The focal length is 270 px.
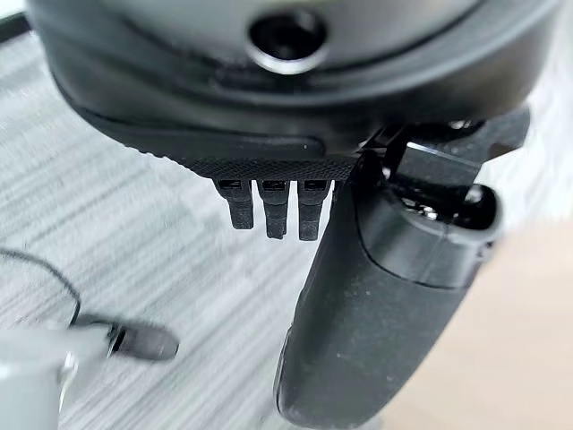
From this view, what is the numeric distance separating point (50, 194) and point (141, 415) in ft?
1.42

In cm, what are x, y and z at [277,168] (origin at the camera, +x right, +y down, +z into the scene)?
(-0.7, -1.9, 8.9)

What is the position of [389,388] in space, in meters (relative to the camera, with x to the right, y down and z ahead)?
(0.024, 0.043, 0.072)

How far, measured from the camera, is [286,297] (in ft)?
2.08

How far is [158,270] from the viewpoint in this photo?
21.32 inches

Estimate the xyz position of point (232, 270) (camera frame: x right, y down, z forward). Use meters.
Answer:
(-0.148, 0.097, 0.598)

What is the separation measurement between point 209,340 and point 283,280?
197 mm

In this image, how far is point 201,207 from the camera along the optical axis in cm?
59.3

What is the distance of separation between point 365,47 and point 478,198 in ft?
0.14

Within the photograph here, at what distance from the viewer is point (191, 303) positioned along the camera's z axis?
21.90 inches

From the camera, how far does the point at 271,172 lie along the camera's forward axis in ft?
0.30

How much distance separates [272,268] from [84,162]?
42.8 centimetres

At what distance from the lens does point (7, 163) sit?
1.546 ft

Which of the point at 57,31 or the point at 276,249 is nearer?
the point at 57,31

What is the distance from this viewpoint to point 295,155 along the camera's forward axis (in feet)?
0.21

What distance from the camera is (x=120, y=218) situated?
1.740 feet

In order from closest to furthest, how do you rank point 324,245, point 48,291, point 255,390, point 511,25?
point 511,25, point 324,245, point 48,291, point 255,390

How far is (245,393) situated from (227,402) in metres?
0.04

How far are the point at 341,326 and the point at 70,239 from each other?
0.60 meters

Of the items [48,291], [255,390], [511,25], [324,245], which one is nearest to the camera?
[511,25]

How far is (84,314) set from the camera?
485mm

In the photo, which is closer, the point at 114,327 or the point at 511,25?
the point at 511,25
